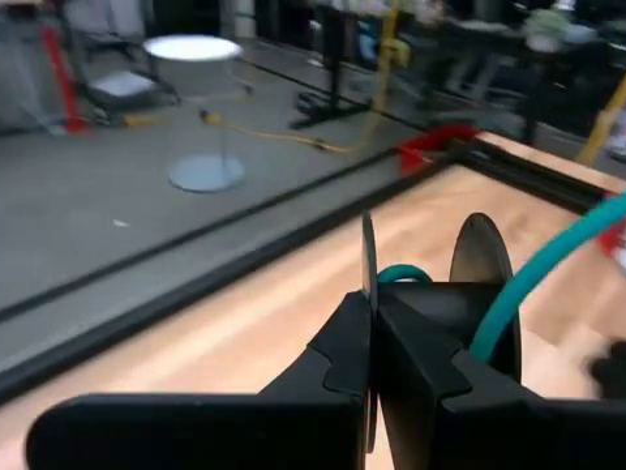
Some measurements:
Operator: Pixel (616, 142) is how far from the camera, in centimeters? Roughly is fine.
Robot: 285 centimeters
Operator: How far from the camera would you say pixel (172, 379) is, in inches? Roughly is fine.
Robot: 14 inches
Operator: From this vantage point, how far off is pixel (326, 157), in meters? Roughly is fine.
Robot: 2.57 meters
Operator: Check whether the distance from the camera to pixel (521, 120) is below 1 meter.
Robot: no
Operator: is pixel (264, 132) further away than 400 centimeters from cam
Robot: no
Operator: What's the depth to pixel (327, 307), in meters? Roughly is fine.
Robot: 0.43 meters
